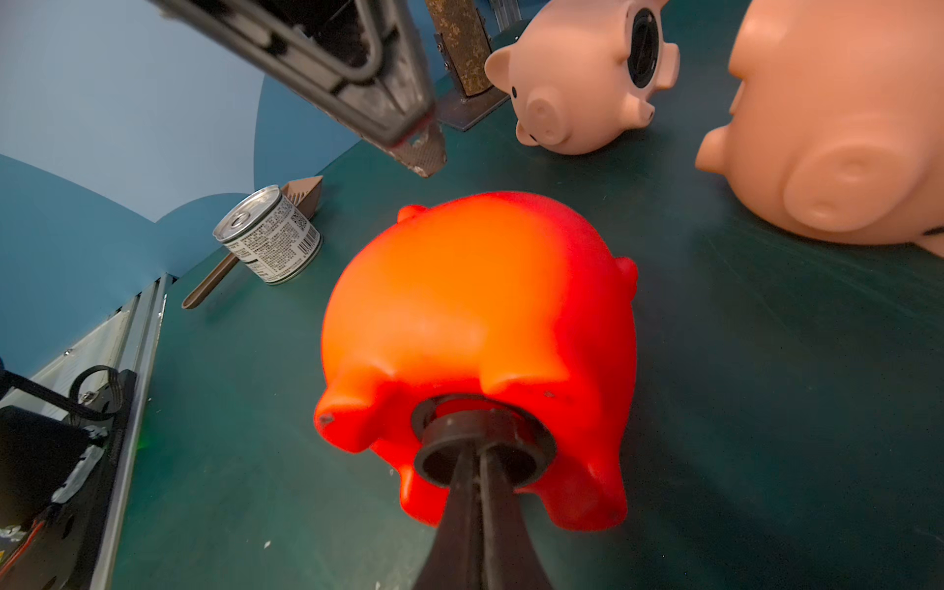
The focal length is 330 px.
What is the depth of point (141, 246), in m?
0.481
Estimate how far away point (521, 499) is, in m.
0.141
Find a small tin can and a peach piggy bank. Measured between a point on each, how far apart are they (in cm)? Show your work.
Small tin can: pixel (267, 232), depth ~ 31.8 cm
Peach piggy bank: pixel (588, 62), depth ~ 21.8 cm
Difference across the image ~ 28.8 cm
Depth difference = 31.8 - 21.8 = 10.0 cm
Straight-line distance = sqrt(difference across the image**2 + depth difference**2) = sqrt(28.8**2 + 10.0**2) = 30.5 cm
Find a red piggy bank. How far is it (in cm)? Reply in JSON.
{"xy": [480, 306], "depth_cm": 8.3}
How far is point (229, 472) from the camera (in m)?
0.211
